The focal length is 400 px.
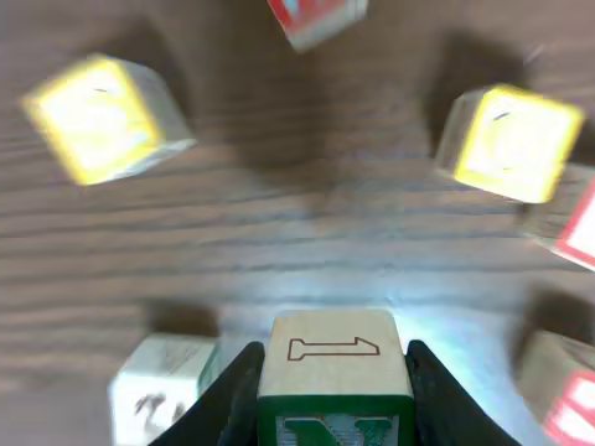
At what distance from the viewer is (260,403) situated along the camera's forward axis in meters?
0.074

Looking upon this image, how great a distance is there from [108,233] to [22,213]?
0.036m

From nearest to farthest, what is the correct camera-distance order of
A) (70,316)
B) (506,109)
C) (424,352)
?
(424,352)
(506,109)
(70,316)

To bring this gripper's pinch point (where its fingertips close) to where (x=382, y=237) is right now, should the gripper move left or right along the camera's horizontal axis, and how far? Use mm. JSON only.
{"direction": "right", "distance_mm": 28}

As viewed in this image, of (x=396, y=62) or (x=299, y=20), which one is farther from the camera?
(x=396, y=62)

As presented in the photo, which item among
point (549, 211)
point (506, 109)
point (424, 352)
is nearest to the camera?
point (424, 352)

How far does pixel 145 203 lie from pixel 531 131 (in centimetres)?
14.2

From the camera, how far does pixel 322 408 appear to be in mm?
72

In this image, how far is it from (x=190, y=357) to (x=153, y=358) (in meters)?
0.014

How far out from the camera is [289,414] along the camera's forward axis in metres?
0.073

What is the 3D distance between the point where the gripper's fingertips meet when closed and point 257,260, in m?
0.078

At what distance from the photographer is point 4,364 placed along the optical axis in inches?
7.47

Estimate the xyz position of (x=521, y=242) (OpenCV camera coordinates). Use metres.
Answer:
(0.090, 0.008, 0.155)

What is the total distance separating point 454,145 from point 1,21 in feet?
0.555

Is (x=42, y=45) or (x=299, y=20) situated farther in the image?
(x=42, y=45)

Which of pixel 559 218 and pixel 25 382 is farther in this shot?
pixel 25 382

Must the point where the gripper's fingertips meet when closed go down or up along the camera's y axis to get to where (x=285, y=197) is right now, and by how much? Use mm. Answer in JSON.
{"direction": "up", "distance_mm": 44}

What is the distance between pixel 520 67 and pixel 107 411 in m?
0.228

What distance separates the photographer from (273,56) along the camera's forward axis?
0.148 m

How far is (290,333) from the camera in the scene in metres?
0.090

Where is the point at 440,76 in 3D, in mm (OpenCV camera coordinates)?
(53, -54, 144)

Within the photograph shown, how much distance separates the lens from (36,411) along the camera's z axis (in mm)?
195

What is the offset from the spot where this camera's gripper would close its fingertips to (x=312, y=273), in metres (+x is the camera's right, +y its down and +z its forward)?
(0.000, -0.013, 0.072)

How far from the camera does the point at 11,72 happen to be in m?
0.159

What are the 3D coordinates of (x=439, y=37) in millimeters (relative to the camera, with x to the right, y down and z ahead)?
(51, -67, 141)

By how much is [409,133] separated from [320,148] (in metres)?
0.034

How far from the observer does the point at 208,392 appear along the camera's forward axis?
0.237 feet
